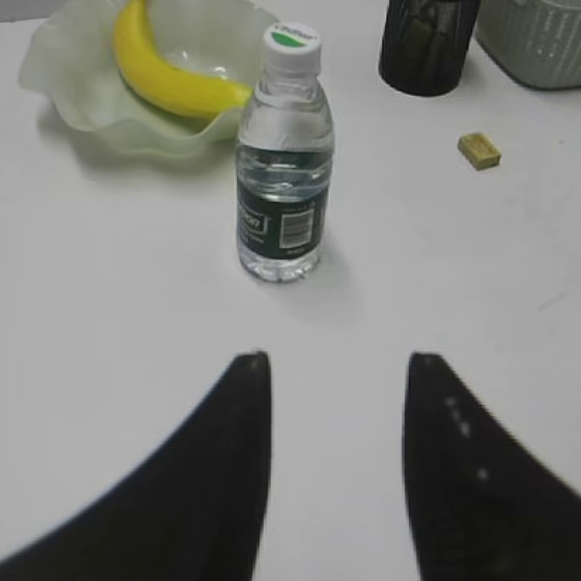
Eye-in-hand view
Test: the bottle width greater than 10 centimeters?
no
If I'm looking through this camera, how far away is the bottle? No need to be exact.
39 centimeters
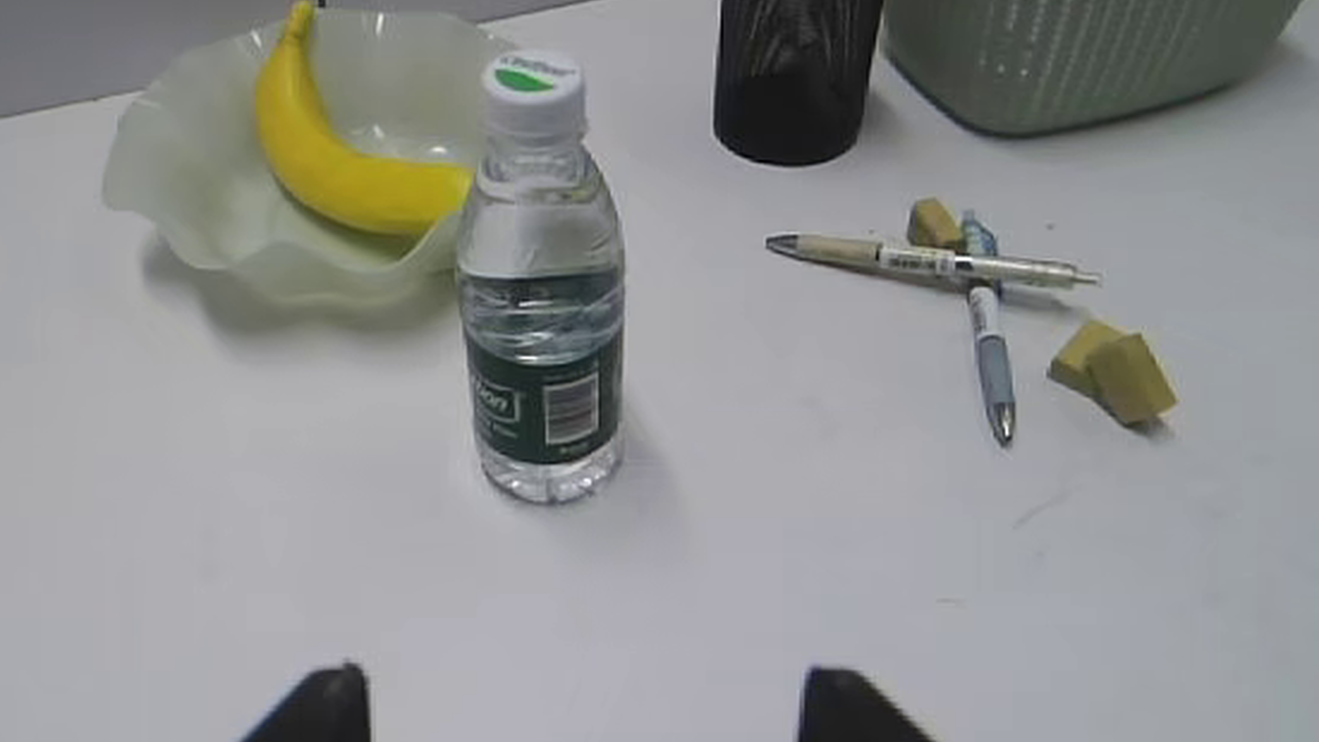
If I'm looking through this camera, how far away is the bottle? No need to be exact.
38 centimeters
